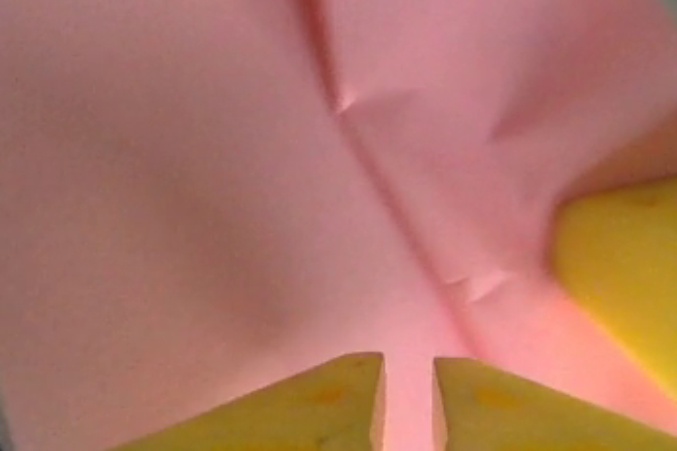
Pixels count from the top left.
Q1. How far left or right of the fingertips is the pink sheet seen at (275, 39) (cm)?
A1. Left by 1.8 cm

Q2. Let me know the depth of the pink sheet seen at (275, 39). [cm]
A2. Around 10.4 cm

